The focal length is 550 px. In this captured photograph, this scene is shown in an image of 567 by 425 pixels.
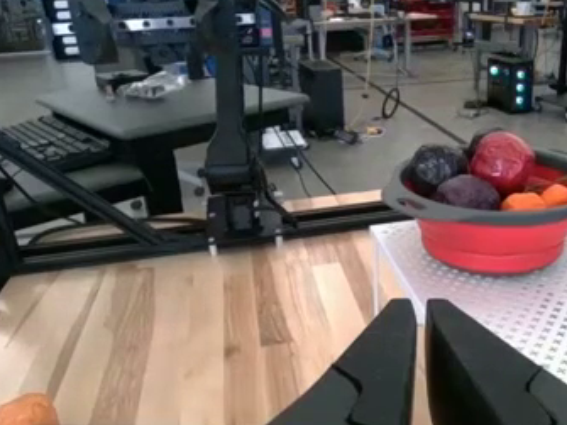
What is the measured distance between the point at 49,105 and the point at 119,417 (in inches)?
42.01

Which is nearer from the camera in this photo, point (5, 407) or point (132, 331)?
point (5, 407)

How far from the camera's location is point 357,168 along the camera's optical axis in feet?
12.52

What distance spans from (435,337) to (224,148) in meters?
0.81

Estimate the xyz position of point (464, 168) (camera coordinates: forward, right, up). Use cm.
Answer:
(51.2, 17.6, 4.3)

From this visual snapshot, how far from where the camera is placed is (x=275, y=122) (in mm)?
1299

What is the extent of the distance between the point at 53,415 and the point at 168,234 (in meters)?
0.45

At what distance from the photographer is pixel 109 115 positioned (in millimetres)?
1265

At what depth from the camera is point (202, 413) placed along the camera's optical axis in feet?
1.88

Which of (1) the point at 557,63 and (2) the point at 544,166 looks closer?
(2) the point at 544,166

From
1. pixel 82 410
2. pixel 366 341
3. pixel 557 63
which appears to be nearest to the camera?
pixel 366 341

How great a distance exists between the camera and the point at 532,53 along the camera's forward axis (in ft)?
16.13

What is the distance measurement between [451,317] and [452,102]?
5.64 metres

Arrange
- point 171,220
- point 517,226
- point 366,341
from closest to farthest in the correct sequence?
point 366,341, point 517,226, point 171,220

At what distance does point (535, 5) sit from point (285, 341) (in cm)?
489.8

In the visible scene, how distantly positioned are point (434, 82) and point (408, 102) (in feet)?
2.35

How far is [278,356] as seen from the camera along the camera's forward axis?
64.4 cm

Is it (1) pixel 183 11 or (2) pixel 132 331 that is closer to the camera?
(1) pixel 183 11

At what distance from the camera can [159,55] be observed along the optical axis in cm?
54.5

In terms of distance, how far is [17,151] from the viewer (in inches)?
33.34

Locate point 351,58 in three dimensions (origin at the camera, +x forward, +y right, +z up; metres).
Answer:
(5.977, 0.754, 1.681)

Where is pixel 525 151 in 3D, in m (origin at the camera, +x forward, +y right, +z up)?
(0.493, 0.230, 0.058)

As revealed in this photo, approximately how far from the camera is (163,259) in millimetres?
917
